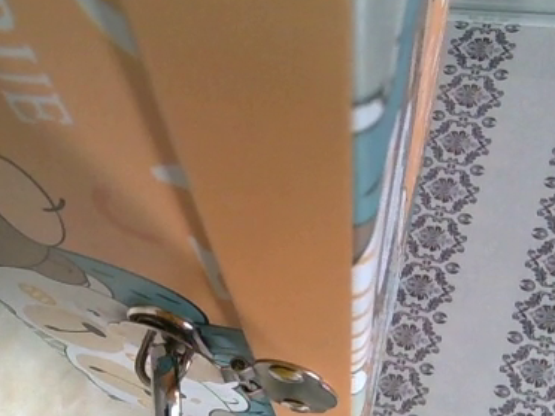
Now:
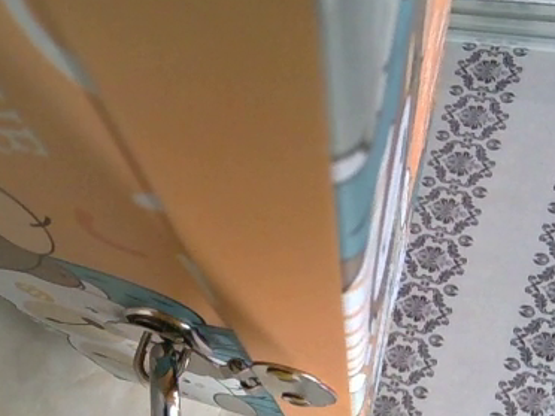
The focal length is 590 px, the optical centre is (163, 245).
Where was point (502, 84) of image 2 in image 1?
[495, 61]
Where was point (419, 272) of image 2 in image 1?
[421, 251]
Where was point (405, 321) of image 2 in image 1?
[408, 300]
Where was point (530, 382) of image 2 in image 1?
[533, 354]
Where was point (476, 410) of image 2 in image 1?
[482, 384]
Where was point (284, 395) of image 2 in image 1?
moved
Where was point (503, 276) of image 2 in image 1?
[503, 252]
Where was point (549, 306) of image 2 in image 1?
[549, 279]
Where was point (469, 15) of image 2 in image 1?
out of view
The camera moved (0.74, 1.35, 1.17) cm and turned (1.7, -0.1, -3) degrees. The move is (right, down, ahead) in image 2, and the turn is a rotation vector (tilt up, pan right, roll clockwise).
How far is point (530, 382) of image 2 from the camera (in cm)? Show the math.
In image 1: (533, 354)
Lens distortion: too large to triangulate
Estimated depth ≈ 60.7 cm
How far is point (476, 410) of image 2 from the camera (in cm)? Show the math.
In image 1: (482, 384)
Lens distortion: small
Without the rotation = (482, 384) rotated by (-1.7, 0.1, 3) degrees = (478, 419)
Disparity in y = 419 - 410 = 9 px, too small to triangulate
Estimated depth ≈ 61.8 cm
